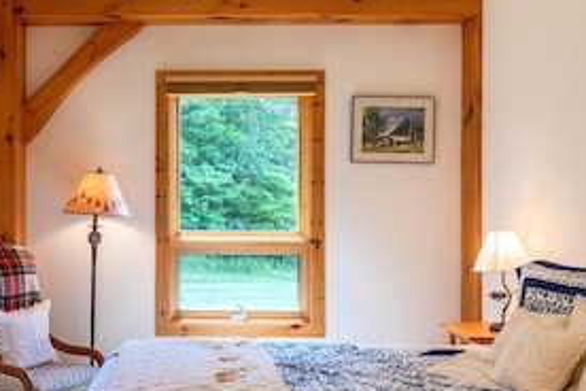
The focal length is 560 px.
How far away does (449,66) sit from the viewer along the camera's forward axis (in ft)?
13.3

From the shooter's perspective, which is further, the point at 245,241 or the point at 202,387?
the point at 245,241

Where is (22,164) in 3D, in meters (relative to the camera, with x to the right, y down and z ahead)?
(-1.80, -0.20, 3.47)

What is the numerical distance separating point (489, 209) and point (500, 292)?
0.58 m

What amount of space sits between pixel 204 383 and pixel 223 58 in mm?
2458

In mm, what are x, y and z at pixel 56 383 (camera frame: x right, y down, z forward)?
(-1207, 956, 2665)

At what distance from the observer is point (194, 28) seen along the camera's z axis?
12.3ft

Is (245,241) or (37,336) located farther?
(245,241)

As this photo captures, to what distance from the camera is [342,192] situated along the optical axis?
12.8 ft

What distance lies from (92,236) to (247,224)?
106 centimetres

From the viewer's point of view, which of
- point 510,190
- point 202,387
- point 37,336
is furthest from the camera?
point 510,190

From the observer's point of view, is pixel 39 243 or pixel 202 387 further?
pixel 39 243

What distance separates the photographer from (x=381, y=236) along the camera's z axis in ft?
12.9

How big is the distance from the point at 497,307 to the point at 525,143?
975mm

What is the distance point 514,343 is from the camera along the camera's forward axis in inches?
87.1

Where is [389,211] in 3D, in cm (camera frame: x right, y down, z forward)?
(60, 11, 396)

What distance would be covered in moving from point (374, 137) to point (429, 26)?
818 millimetres

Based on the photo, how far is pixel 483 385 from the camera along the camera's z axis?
2.17m

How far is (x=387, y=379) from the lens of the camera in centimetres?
218

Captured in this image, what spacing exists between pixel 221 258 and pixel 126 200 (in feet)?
2.50

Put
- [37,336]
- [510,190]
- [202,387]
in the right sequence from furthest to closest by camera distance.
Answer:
[510,190] → [37,336] → [202,387]

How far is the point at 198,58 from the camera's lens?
376cm

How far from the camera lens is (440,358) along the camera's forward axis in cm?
253
